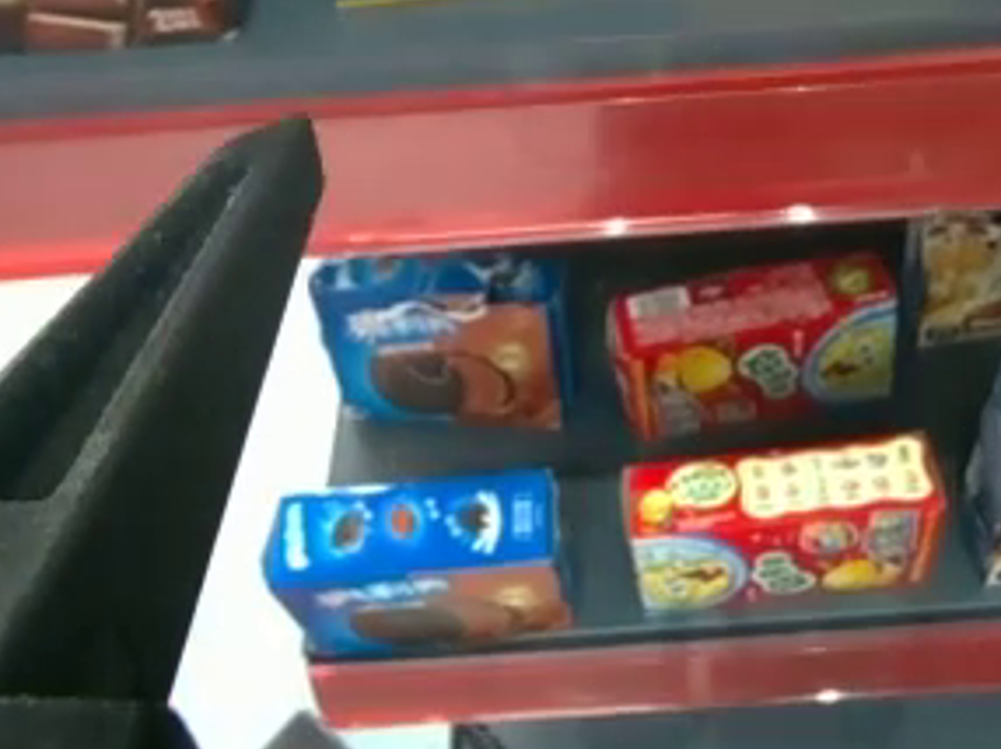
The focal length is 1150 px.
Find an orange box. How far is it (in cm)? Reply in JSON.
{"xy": [761, 526], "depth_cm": 50.8}
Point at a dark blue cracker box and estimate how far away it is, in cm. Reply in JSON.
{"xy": [411, 565], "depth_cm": 49.8}
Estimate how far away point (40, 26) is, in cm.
26.0
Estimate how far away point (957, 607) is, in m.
0.552
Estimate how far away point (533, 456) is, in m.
0.615
